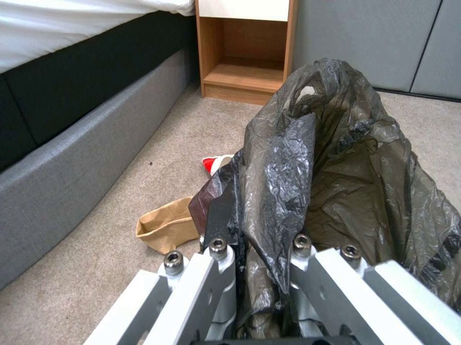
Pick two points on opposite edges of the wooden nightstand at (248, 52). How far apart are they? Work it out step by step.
Actual size ≈ 41.3 cm
Endpoints: (199, 52), (292, 52)
Apparent size = 292 - 199 = 93 px
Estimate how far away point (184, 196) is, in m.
0.72
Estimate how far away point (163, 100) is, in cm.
97.8
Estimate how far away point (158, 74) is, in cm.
90.5
